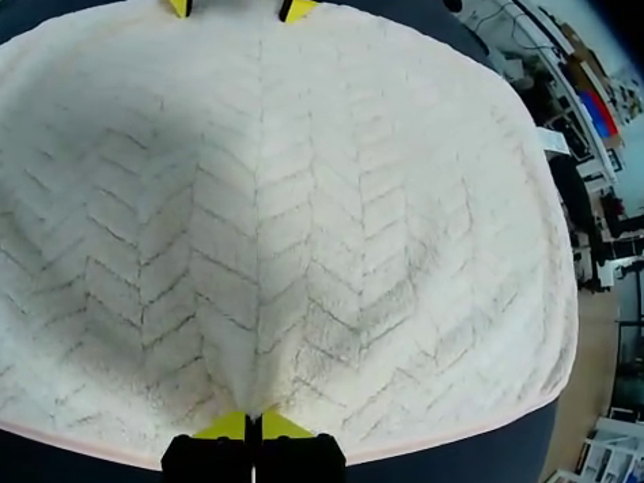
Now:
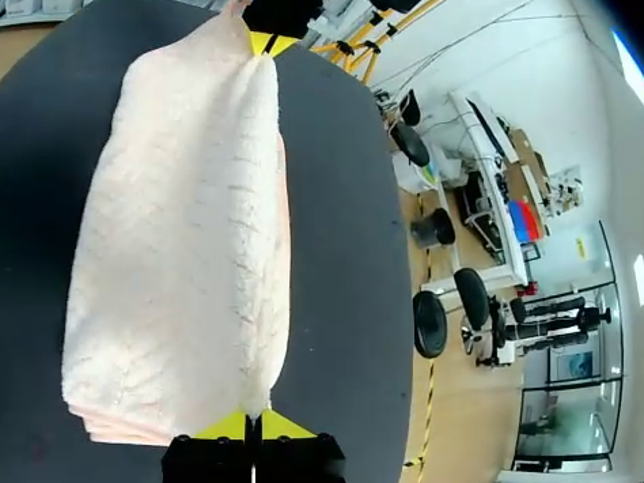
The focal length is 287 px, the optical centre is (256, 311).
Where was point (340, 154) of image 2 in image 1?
out of view
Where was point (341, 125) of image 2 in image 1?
out of view
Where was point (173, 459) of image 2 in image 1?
on the gripper
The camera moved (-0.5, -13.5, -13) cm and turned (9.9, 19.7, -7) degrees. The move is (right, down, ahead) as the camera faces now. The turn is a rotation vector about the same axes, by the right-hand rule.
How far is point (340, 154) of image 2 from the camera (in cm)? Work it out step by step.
Same point in image 1: out of view, so can't triangulate
Estimated depth ≈ 38.5 cm
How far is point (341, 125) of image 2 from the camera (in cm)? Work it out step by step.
Same point in image 1: out of view, so can't triangulate
Estimated depth ≈ 40.5 cm
